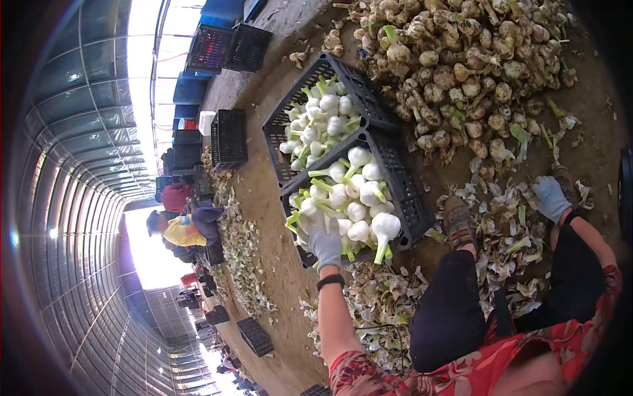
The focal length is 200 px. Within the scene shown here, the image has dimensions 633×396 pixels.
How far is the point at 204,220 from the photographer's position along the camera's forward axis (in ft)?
5.45

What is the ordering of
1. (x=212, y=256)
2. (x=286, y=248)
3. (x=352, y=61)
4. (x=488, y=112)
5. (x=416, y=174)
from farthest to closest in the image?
(x=212, y=256), (x=286, y=248), (x=352, y=61), (x=416, y=174), (x=488, y=112)

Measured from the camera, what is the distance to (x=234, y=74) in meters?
1.38

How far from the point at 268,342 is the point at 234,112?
2271 millimetres

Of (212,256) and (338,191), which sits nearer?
(338,191)

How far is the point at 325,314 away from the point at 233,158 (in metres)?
1.40

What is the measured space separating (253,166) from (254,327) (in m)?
1.73

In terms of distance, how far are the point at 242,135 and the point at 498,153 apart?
1538 mm

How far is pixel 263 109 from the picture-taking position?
1214 millimetres

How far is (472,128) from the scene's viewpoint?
396 mm

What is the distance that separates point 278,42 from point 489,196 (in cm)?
117.0

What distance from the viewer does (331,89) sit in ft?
1.94

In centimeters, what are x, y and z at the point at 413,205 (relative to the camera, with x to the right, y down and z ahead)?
(23.5, 3.0, 50.2)

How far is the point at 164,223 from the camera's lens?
1.53 metres

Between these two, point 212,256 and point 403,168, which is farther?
point 212,256

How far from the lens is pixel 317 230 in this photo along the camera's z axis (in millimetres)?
537

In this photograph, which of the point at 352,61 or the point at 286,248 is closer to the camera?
the point at 352,61

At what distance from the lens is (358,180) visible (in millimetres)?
498

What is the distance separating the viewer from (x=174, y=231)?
1530mm

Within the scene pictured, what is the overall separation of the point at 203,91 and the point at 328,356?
3.42 metres

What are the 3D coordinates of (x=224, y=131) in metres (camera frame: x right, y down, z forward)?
(-0.773, -0.480, 1.382)

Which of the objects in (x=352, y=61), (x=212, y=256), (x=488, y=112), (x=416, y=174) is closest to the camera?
(x=488, y=112)

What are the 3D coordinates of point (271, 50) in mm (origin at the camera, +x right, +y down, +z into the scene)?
(-302, -814, 914)
